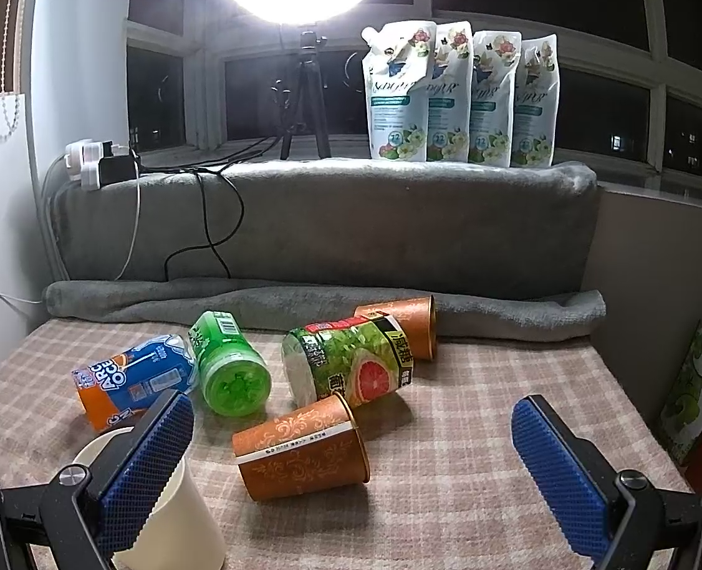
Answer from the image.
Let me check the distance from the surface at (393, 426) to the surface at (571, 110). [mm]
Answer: 1211 mm
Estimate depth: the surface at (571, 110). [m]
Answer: 1.025 m
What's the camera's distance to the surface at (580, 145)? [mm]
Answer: 1071 mm
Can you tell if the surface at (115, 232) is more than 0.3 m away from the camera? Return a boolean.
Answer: true
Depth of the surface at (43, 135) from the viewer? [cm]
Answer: 47.8 cm
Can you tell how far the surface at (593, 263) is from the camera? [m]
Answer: 0.441 m
